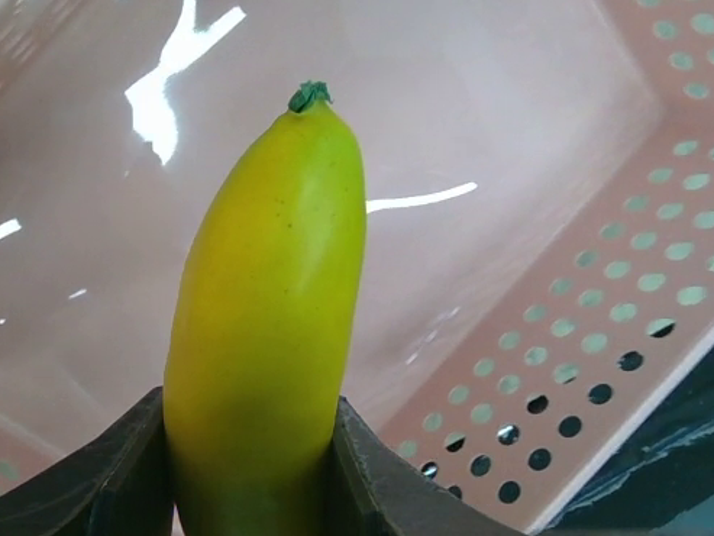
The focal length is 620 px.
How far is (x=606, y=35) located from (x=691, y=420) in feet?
0.681

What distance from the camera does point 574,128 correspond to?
267 mm

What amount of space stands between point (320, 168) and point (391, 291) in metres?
0.167

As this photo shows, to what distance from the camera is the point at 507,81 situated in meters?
0.249

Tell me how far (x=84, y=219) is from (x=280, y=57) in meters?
0.085

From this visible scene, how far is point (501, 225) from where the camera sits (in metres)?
0.264

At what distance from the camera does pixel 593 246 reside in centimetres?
25.1

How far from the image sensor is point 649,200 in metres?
0.249

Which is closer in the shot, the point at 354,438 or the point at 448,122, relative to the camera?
the point at 354,438

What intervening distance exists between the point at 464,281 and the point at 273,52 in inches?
4.68

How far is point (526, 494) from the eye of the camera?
0.206m

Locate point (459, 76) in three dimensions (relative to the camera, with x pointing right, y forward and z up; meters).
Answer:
(0.037, 0.240, 0.071)

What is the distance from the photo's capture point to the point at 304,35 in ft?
0.697

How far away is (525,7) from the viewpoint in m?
0.244

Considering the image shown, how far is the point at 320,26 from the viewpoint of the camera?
0.702 feet

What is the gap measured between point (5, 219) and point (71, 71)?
0.051 meters

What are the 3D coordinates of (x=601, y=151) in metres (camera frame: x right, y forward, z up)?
(0.100, 0.272, 0.048)

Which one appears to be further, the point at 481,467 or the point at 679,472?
the point at 679,472

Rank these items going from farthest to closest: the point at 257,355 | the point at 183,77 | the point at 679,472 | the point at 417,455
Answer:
the point at 679,472 > the point at 417,455 > the point at 183,77 > the point at 257,355

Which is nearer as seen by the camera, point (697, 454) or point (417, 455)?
point (417, 455)

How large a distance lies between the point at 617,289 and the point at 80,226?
0.187 metres

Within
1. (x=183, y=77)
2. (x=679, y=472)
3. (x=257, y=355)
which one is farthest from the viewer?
(x=679, y=472)

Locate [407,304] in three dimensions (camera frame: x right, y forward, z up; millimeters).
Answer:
(20, 256, -15)
